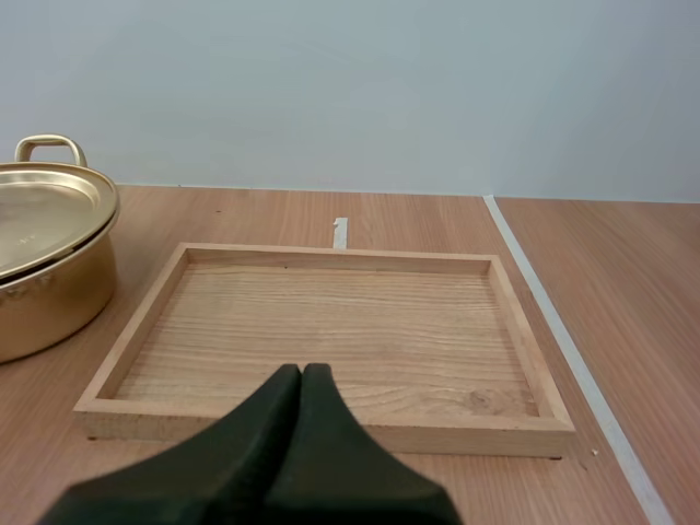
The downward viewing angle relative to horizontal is 36 degrees.
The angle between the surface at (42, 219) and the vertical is 83 degrees.
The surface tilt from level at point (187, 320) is 0 degrees.
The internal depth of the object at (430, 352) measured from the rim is 15 mm.
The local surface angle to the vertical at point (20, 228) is 81 degrees.
